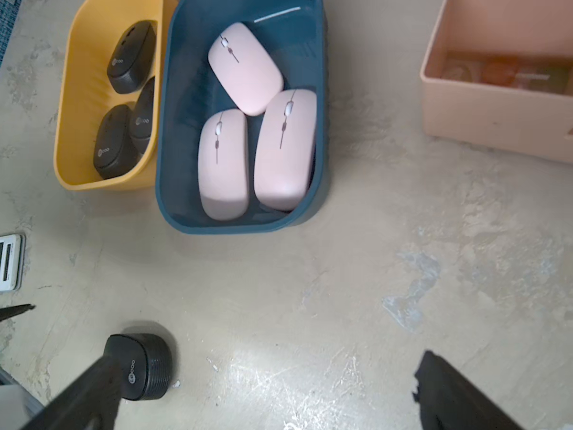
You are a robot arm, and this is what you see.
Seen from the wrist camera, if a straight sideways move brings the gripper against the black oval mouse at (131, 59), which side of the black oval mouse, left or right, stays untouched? Left.
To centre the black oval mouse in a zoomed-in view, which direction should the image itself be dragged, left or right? Right.
